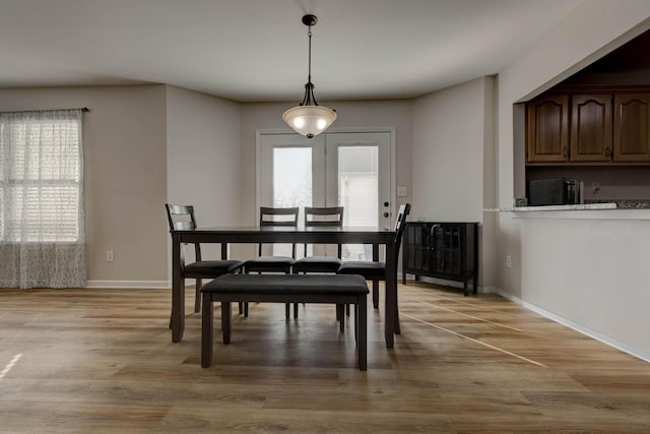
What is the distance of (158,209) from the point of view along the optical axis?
13.5 ft

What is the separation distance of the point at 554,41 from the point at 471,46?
0.62 metres

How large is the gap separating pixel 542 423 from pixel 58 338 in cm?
285

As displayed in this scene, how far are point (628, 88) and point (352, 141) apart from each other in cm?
283

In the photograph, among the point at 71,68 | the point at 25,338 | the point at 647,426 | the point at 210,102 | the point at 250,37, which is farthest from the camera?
the point at 210,102

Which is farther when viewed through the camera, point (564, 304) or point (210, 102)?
point (210, 102)

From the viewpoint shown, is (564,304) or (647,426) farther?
(564,304)

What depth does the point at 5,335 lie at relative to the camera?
8.12ft

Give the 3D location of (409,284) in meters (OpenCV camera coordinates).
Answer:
(1.03, 0.81, 4.32)

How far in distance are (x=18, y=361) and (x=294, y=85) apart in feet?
11.4

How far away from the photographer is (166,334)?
2.47 metres

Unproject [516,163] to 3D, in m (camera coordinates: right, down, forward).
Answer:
(1.88, -0.53, 3.50)

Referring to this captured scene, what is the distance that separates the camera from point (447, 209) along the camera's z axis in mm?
4270

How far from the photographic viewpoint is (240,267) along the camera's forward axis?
2.78 meters

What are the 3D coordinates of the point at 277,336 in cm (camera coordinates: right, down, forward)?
(-32, 82, 243)

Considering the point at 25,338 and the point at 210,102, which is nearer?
the point at 25,338

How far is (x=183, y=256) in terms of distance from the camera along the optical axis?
8.05ft

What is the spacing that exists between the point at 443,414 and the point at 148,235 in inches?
146

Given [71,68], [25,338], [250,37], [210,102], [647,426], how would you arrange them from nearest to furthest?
[647,426]
[25,338]
[250,37]
[71,68]
[210,102]

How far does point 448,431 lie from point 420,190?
3.48m

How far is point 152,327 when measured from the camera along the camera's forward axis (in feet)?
8.63

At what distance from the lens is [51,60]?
11.3 feet

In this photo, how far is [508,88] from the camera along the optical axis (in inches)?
141
